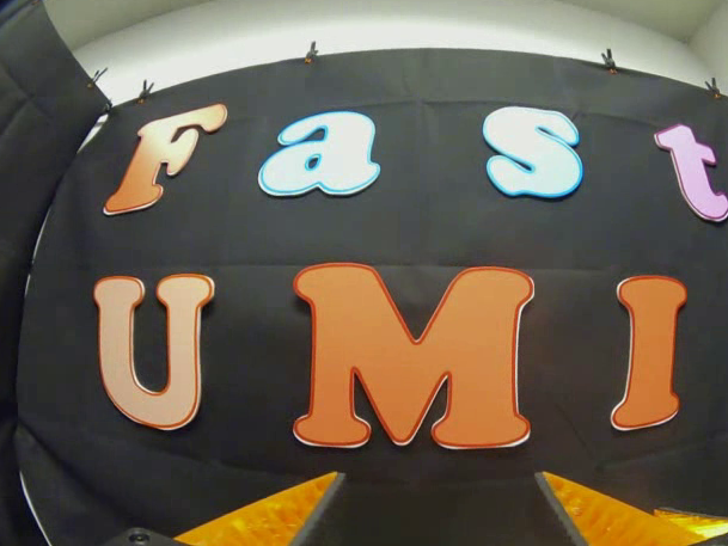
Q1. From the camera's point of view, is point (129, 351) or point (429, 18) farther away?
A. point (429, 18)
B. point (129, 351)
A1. A

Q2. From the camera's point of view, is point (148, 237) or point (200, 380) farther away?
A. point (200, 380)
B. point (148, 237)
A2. B

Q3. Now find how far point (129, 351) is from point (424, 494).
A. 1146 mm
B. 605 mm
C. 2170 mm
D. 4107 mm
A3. B

